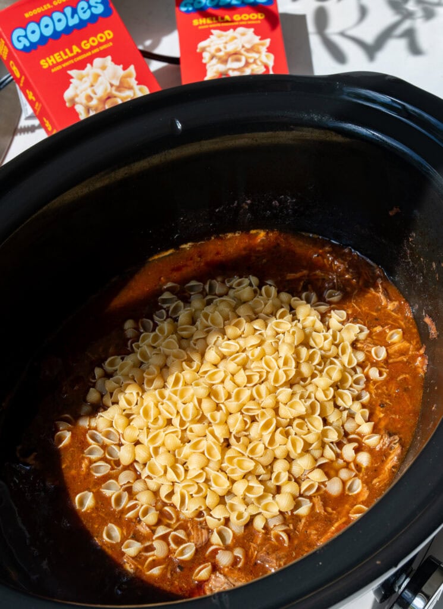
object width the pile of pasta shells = 15.9 centimeters
